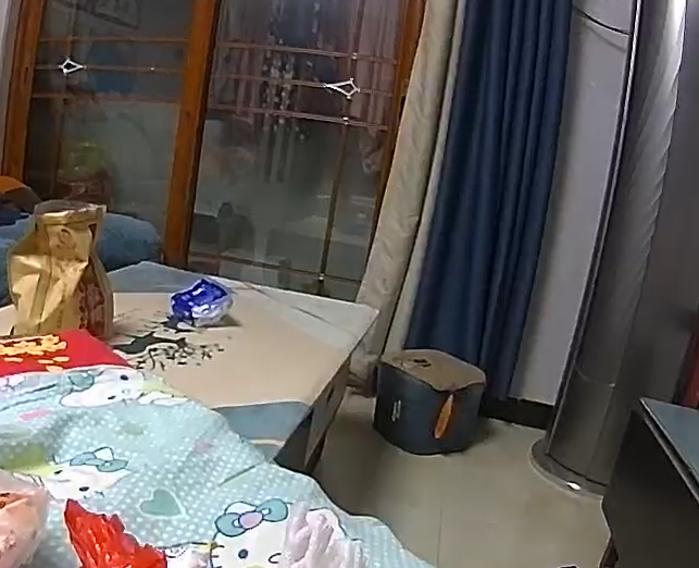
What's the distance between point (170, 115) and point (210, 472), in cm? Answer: Roughly 238 cm.
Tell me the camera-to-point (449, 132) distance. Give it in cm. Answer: Roughly 215 cm.
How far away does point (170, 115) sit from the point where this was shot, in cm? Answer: Roughly 260 cm.
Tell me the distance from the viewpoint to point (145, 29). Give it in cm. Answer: Roughly 254 cm.
